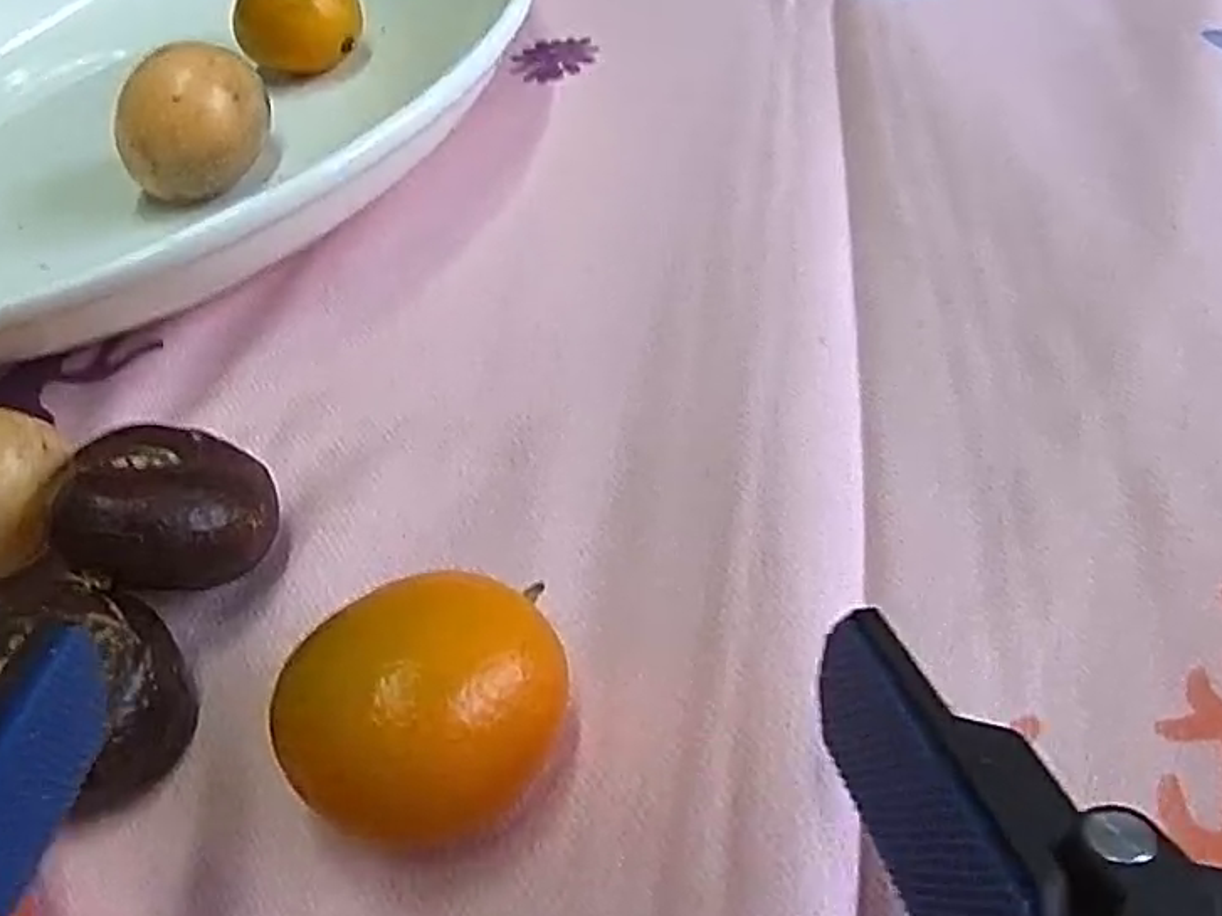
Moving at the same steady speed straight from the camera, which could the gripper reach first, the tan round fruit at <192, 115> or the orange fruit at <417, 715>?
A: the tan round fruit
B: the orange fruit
B
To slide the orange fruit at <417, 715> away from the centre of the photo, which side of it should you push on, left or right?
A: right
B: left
A
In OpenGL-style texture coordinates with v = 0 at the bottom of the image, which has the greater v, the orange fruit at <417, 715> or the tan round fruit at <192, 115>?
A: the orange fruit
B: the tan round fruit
B
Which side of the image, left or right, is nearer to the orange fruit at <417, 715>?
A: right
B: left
B
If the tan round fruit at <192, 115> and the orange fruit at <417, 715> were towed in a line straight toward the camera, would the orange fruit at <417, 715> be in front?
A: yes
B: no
A
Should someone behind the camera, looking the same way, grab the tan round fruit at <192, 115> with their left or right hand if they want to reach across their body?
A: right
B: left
A
